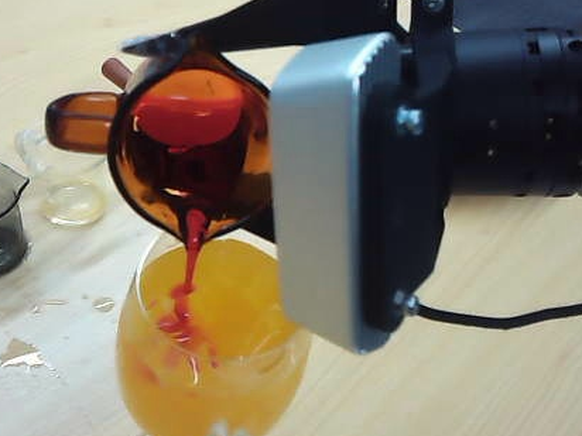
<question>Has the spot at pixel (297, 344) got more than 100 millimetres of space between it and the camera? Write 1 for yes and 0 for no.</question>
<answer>1</answer>
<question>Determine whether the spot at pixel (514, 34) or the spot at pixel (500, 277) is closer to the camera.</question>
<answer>Pretty sure it's the spot at pixel (514, 34).</answer>
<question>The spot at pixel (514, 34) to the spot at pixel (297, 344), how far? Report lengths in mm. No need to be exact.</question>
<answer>It comes to 130 millimetres.</answer>
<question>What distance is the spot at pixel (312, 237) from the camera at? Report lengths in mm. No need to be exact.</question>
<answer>That's 141 millimetres.</answer>
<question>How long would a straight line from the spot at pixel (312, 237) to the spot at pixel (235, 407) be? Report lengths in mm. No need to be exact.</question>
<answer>Around 112 millimetres, point to point.</answer>
